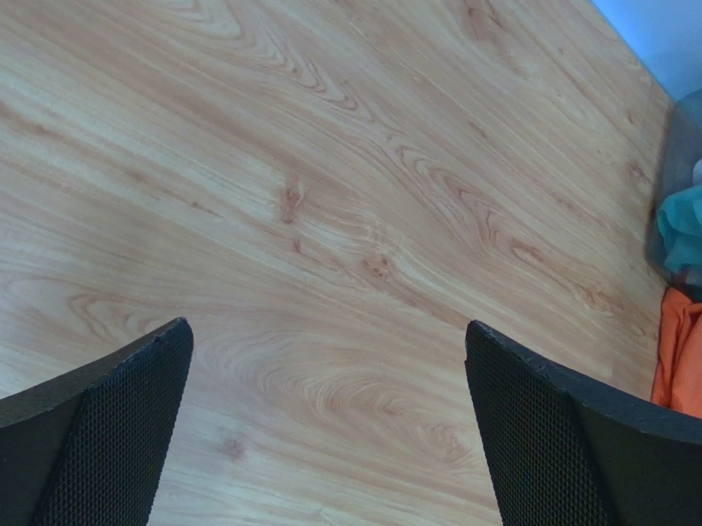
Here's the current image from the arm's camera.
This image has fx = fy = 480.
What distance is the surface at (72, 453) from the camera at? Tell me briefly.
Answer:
The camera is separated from the surface at (72, 453) by 7.7 centimetres.
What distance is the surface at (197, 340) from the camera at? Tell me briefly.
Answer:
The camera is separated from the surface at (197, 340) by 29.4 centimetres.
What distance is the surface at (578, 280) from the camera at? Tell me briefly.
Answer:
The camera is separated from the surface at (578, 280) by 52.6 centimetres.
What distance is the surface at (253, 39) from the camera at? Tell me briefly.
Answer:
The camera is separated from the surface at (253, 39) by 33.2 centimetres.
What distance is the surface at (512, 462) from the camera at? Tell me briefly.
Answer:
The camera is separated from the surface at (512, 462) by 11.0 centimetres.
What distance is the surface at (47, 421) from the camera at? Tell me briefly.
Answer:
The camera is separated from the surface at (47, 421) by 7.1 centimetres.
